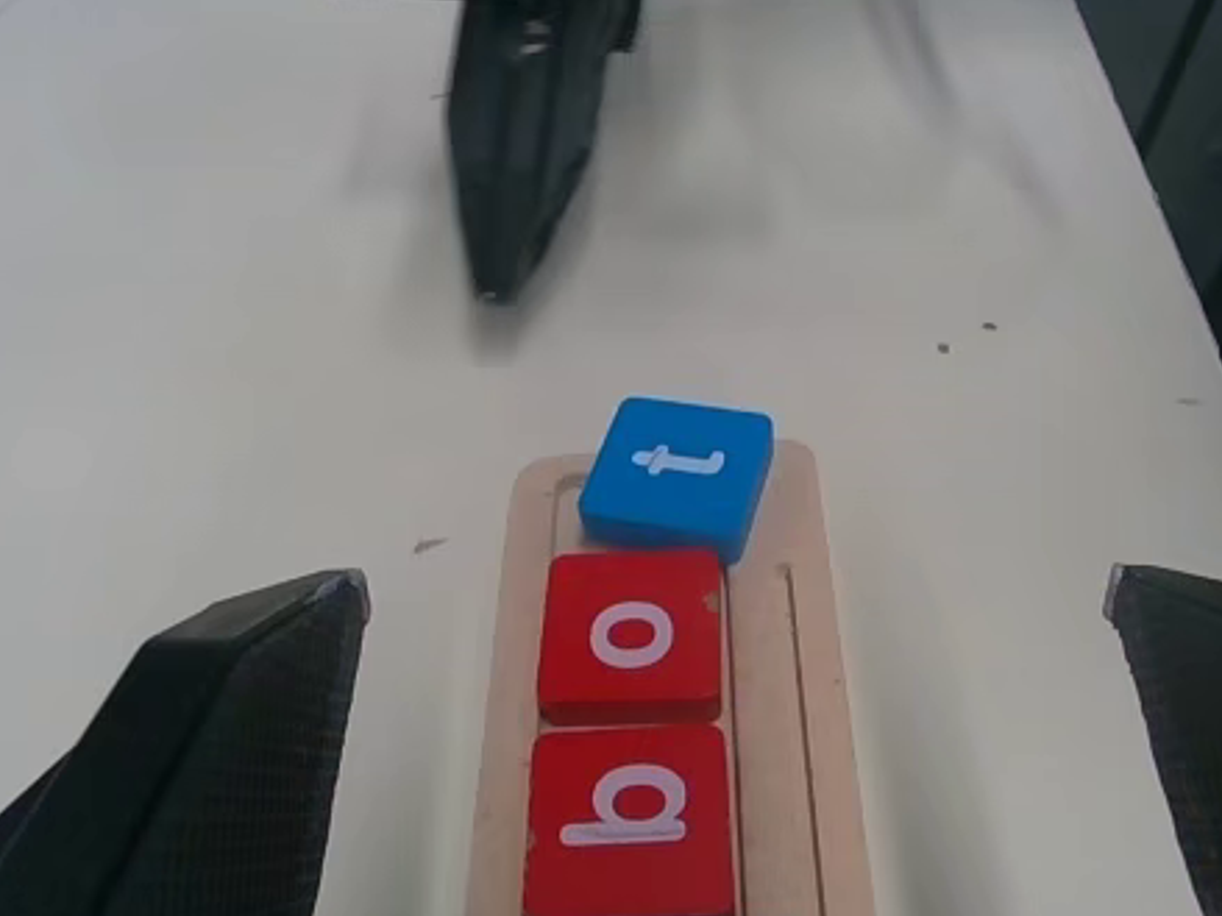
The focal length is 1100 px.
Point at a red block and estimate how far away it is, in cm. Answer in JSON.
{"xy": [630, 806], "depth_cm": 14.9}
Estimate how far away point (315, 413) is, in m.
0.245
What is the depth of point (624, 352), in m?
0.246
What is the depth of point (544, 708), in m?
0.162
